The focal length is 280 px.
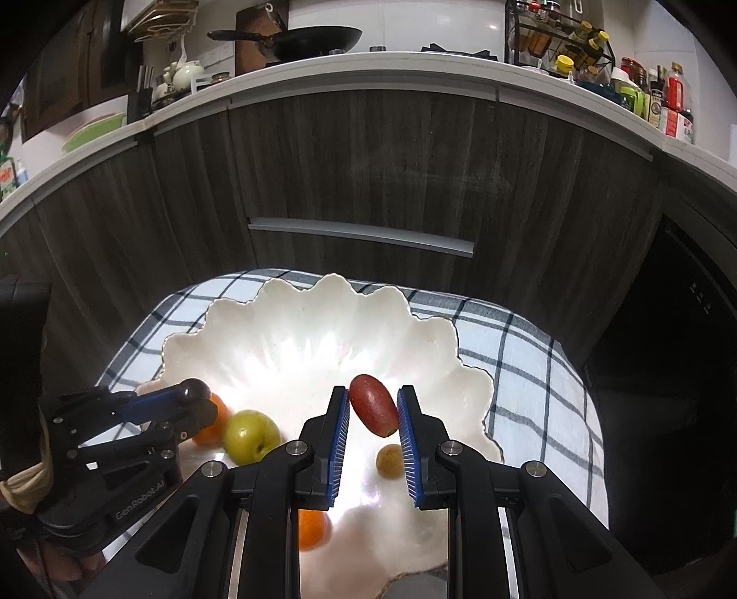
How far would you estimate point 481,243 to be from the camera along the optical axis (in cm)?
57.0

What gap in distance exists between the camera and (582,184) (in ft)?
1.304

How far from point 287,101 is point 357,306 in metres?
0.505

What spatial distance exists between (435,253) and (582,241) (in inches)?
13.52

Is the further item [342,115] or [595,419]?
[342,115]

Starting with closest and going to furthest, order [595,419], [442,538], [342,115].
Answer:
[442,538] → [595,419] → [342,115]

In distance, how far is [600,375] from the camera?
544mm

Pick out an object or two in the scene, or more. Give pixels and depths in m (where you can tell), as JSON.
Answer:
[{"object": "red oblong fruit", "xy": [373, 406], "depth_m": 0.114}, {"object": "pan", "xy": [313, 39]}]

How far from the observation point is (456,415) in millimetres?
199

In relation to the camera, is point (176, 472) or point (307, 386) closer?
point (176, 472)

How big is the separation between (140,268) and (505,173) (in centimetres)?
105.5

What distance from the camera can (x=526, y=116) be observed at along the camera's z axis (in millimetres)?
358

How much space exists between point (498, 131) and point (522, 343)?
0.387m

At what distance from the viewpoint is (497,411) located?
239 millimetres

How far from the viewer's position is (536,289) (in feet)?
1.948

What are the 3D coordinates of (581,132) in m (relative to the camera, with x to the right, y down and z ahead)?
(0.384, -0.343, 0.331)

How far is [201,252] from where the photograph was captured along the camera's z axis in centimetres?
83.0

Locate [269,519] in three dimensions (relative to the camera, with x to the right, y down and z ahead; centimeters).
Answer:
(-2.4, 4.6, 5.0)
